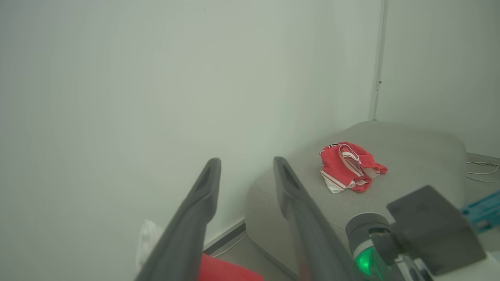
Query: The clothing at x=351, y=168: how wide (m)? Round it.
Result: 0.16m.
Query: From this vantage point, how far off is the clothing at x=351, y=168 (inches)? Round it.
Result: 22in.
